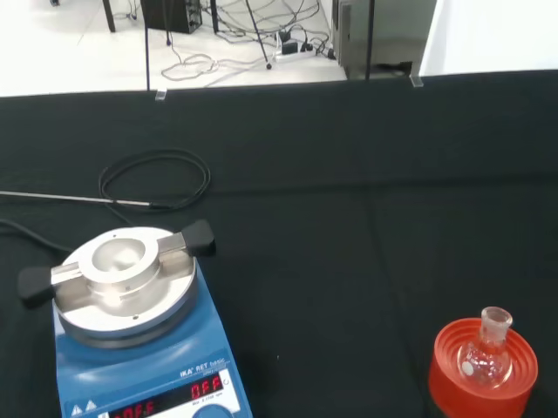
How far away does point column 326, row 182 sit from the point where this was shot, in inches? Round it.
Approximately 32 in.
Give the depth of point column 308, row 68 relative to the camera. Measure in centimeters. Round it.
Somewhere near 287 cm.
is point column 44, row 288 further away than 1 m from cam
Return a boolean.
false
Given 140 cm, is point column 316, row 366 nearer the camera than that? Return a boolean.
true
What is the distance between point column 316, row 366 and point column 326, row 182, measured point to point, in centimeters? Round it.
That's roughly 33 cm.
